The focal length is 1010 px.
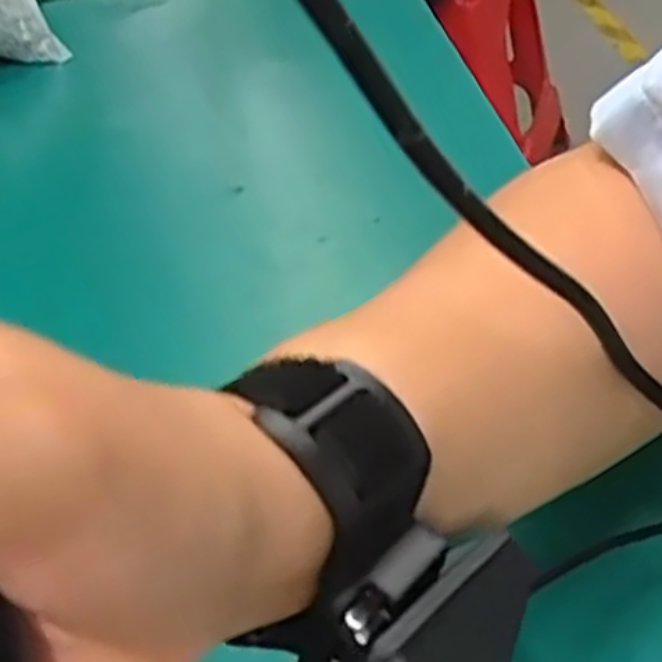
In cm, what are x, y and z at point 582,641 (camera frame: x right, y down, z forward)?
(8.3, 10.3, 32.1)

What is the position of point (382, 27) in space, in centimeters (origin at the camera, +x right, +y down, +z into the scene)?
(6.9, -37.9, 128.8)

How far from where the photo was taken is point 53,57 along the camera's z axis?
27.54 inches

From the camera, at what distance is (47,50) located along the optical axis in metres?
0.69

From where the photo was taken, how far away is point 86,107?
664mm

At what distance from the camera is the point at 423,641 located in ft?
0.65

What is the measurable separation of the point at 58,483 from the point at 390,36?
1238mm

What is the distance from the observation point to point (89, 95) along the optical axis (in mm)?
675

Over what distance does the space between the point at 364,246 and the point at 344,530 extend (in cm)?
31.3

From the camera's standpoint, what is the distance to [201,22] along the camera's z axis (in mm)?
727

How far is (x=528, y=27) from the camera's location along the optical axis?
1539 mm

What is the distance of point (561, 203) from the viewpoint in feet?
1.08

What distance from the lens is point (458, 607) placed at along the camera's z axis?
0.701 ft

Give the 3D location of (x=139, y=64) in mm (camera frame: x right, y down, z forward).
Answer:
(-122, -173, 693)
